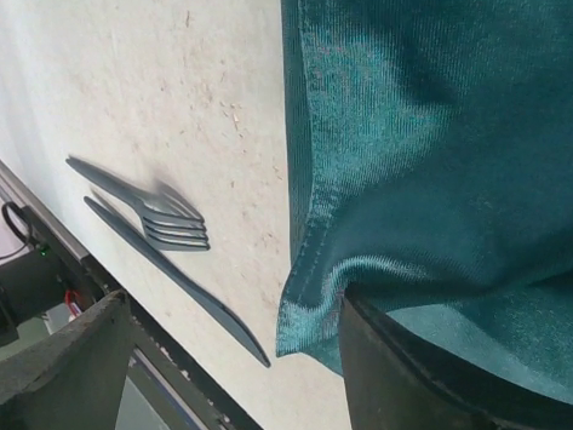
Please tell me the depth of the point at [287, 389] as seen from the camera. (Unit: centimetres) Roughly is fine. 25 centimetres.
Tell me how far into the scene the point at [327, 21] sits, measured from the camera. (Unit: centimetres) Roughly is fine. 13 centimetres.
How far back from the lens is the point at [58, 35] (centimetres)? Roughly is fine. 29 centimetres.
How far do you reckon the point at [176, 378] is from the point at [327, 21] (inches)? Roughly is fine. 13 inches.
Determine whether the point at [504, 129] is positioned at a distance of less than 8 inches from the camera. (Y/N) Y.
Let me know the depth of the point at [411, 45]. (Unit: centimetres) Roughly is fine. 12 centimetres.
